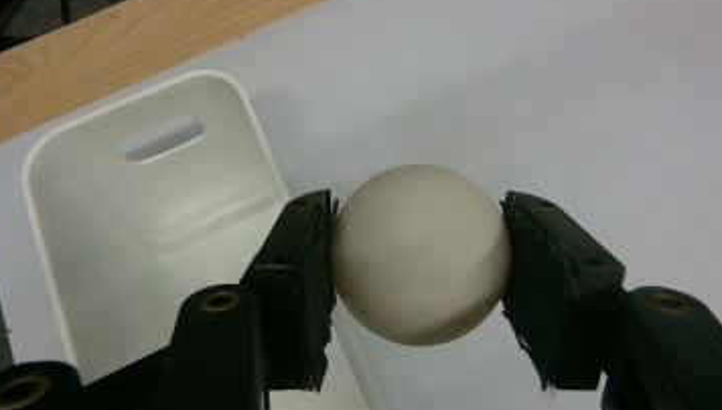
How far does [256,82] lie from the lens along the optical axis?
304mm

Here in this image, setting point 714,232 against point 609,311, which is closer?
point 609,311

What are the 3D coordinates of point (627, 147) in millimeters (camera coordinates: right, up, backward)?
(166, 36, -267)

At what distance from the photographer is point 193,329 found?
0.065m

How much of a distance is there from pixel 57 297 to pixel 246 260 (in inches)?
4.16

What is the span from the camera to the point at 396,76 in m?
0.296

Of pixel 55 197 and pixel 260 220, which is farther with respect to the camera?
pixel 260 220

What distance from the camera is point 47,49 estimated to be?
0.357m

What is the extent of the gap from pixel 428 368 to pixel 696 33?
0.282 m

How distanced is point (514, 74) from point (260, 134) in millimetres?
187

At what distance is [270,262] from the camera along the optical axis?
0.250 feet

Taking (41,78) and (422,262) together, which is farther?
(41,78)

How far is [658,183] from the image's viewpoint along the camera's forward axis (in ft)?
0.845

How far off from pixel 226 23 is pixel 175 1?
50 millimetres

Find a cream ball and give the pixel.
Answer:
(418,254)

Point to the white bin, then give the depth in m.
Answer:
[78,222], 0.209 m

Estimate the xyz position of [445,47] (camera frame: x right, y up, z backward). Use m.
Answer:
(0.058, 0.107, -0.300)

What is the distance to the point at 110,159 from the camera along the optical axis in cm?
21.8

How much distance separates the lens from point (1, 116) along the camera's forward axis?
341mm
